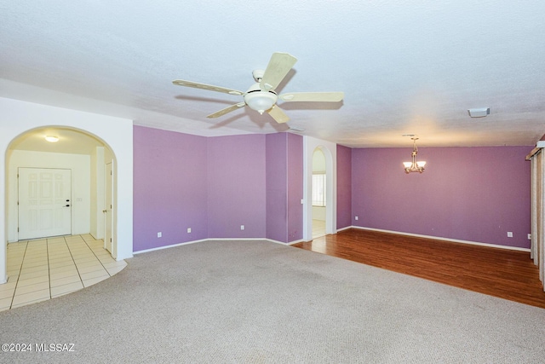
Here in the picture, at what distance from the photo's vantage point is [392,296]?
10.8ft

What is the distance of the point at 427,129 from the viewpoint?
4.54m

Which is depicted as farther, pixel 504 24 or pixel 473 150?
pixel 473 150

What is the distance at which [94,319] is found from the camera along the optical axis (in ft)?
8.86

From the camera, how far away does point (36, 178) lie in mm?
6461

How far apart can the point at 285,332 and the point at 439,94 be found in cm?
302

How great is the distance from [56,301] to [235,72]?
3.46m

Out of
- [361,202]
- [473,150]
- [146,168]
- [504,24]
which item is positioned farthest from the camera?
[361,202]

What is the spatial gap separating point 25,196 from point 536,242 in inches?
436

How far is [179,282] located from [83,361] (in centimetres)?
159

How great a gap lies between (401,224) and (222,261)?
536 cm

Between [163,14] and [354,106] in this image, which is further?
[354,106]

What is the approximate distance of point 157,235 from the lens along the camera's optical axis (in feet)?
17.7

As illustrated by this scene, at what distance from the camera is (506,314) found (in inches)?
113

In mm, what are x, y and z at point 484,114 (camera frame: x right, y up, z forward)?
(2814, 895, 3352)

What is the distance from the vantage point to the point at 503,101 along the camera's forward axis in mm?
2881

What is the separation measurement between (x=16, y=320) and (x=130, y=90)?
2766 mm

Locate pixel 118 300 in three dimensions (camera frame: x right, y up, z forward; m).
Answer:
(-1.90, -1.46, 3.12)

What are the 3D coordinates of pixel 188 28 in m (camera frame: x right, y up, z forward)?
(-0.57, 1.04, 1.72)

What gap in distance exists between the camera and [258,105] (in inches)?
84.9

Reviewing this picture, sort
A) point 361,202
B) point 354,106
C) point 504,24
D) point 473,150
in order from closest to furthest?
point 504,24 → point 354,106 → point 473,150 → point 361,202

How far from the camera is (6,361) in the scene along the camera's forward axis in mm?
2084

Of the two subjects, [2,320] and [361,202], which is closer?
[2,320]
